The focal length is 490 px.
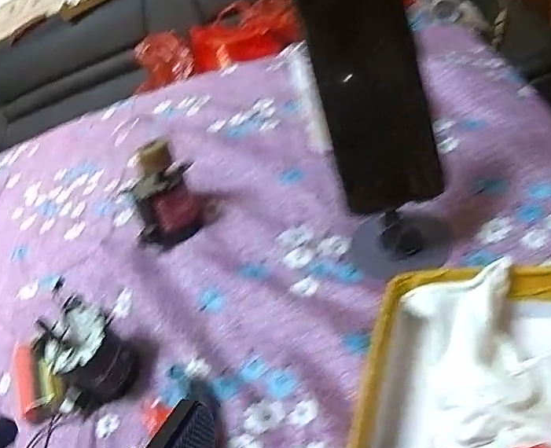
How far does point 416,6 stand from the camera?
1.145 m

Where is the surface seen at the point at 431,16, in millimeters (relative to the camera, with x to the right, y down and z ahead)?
(377, -550, 1132)

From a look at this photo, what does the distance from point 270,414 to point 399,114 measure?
0.712 feet

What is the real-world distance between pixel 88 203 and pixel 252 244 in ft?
0.876

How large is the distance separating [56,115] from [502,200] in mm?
1557

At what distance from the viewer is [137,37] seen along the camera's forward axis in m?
1.468

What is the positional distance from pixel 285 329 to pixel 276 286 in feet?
0.145

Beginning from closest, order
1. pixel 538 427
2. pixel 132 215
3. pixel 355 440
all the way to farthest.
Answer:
pixel 538 427
pixel 355 440
pixel 132 215

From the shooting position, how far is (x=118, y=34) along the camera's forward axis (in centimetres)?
146.0

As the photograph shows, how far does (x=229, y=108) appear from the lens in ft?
2.128

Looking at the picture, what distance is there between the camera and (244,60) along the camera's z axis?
1185 mm

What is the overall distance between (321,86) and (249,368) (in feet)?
0.650

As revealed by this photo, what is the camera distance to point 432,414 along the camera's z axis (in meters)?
0.263

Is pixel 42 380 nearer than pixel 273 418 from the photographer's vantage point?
No

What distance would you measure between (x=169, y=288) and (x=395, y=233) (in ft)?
0.653

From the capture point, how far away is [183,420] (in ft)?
0.342

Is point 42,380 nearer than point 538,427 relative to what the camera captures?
No

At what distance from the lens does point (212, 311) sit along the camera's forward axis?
38.1 cm

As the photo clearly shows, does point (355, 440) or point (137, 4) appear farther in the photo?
point (137, 4)

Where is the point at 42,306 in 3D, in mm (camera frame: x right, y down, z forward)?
(-247, 77, 458)

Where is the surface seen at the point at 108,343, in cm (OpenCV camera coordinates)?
(-12.6, 8.3, 33.3)

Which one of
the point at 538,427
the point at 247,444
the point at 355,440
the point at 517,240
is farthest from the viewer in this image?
the point at 517,240

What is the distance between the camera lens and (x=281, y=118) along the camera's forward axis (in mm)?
588
